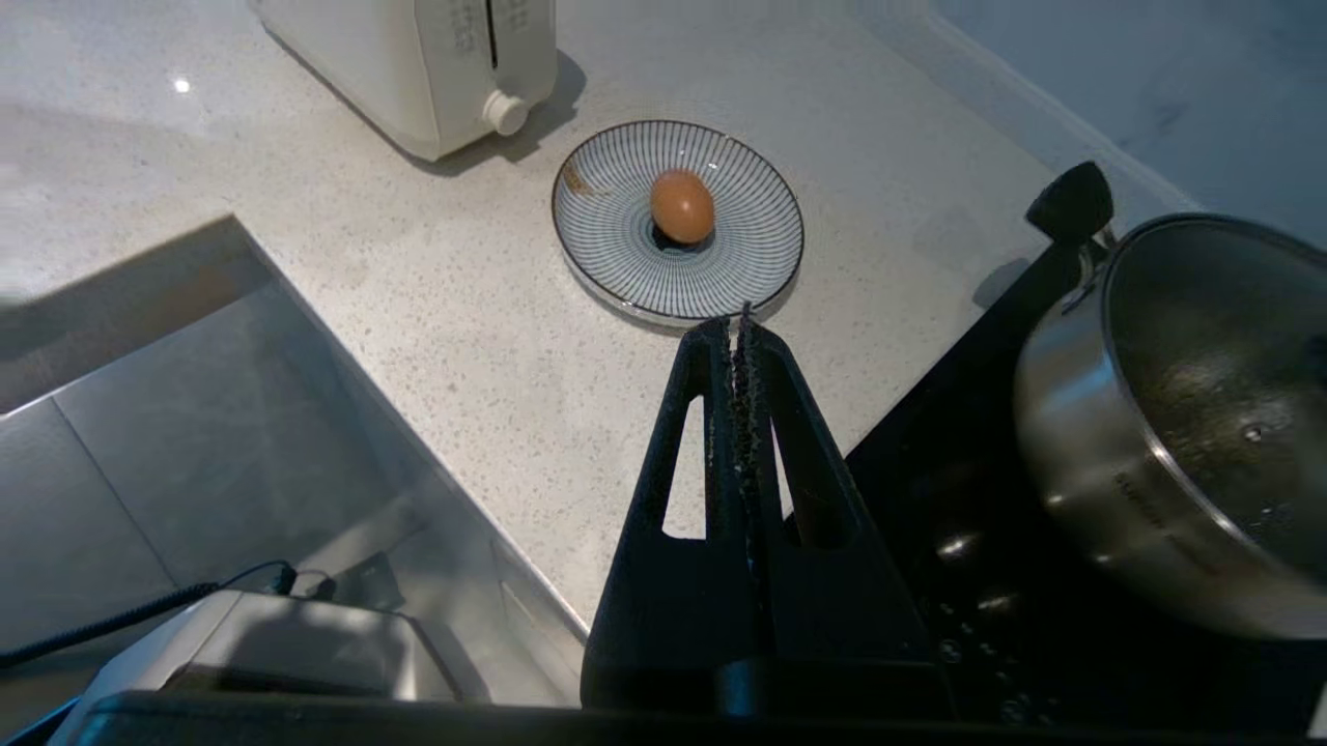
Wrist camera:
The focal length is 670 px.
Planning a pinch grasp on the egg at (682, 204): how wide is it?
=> 4.3 cm.
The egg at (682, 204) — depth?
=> 45.7 cm.
